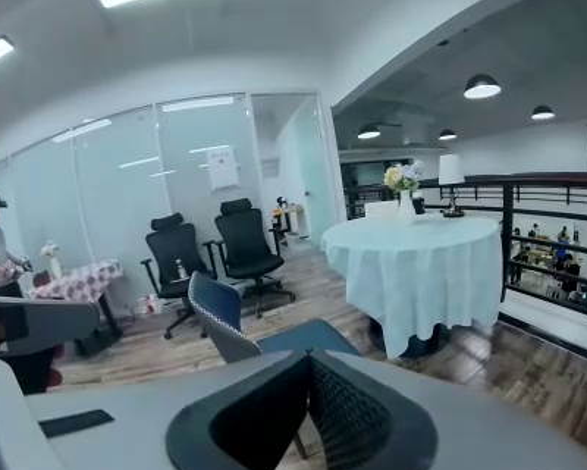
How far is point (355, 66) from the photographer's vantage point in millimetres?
2127

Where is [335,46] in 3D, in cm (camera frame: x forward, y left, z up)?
(240.5, -50.9, 251.2)

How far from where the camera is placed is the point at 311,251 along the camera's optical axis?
3.727m

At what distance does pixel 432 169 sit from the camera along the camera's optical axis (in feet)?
20.229

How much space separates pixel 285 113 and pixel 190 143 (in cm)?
156.1

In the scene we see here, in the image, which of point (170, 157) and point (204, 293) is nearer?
point (204, 293)

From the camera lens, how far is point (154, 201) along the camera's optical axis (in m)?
2.304

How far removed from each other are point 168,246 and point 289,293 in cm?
133.3

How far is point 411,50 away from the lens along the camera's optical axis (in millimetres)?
1447

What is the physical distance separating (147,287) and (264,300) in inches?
55.18

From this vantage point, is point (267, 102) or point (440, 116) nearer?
point (267, 102)

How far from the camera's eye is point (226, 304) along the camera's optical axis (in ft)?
2.692

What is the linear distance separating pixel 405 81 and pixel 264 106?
11.687 feet

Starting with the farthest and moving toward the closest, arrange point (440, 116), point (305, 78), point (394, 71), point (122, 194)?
1. point (440, 116)
2. point (305, 78)
3. point (122, 194)
4. point (394, 71)

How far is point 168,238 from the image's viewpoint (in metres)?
2.168

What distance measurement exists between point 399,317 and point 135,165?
2861 millimetres

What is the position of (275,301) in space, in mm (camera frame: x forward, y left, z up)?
(2194, 191, -677)

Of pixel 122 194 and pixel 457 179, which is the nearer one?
pixel 457 179

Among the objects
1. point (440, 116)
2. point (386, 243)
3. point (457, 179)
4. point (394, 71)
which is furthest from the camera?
point (440, 116)

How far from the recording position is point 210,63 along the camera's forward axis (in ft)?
7.518

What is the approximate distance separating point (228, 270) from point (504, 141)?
261.43 inches

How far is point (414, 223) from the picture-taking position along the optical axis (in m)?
1.152

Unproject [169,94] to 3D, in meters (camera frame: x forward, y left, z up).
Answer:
(2.221, 1.482, 1.648)
